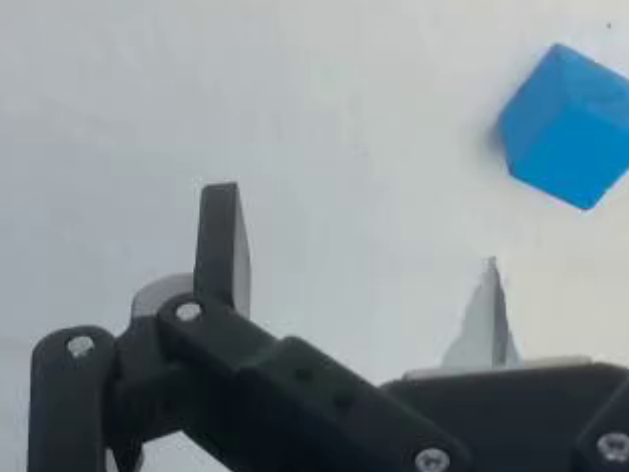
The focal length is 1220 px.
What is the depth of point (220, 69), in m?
0.613
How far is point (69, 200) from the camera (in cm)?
67.5
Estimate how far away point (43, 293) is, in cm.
72.6
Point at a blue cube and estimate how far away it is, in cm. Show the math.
Position in the image: (577, 126)
Edges: (528, 184), (618, 73)
Span in pixels = √((618 − 528)² + (184 − 73)²) = 143 px
Physical span ≈ 7.1 cm
Distance from the camera = focal length × physical span ÷ span in pixels = 1220 × 7.1 ÷ 143 = 60.6 cm
